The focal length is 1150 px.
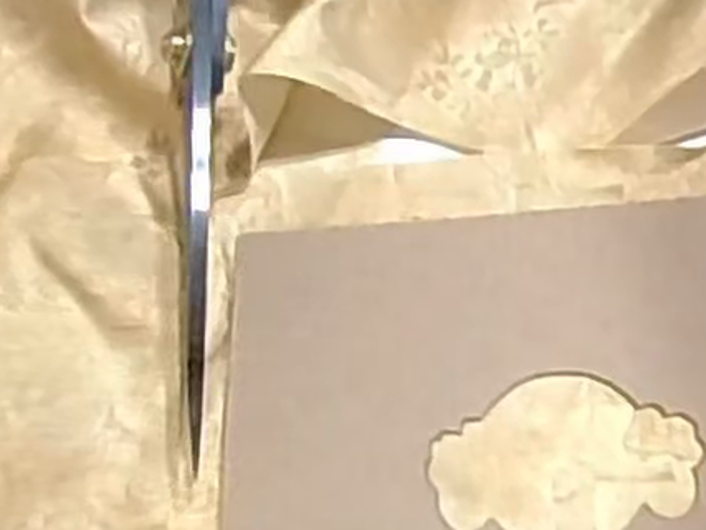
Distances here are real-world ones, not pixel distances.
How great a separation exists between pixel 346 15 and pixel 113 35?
0.073 m

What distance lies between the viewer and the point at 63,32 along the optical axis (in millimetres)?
366

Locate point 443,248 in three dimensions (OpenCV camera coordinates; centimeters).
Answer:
(2.7, -0.5, 33.4)

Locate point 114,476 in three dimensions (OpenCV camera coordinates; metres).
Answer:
(-0.061, 0.055, 0.316)

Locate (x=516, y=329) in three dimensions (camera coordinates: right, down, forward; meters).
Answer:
(0.046, 0.018, 0.322)

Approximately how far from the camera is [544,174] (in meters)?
0.336

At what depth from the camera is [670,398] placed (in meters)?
0.306

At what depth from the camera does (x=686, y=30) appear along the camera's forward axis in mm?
349

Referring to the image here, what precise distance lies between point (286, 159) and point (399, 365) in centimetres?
8.2

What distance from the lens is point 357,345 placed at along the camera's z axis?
12.82 inches

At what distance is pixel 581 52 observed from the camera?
1.129 feet

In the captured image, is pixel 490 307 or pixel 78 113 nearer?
pixel 490 307

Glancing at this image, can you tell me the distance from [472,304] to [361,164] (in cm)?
5.8

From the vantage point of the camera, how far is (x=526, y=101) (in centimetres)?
34.9

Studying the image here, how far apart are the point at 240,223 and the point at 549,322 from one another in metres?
0.098

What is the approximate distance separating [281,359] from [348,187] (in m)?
0.057

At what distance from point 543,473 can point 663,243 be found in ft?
0.248

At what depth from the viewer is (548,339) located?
0.319 meters

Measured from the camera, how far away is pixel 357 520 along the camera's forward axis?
12.16 inches
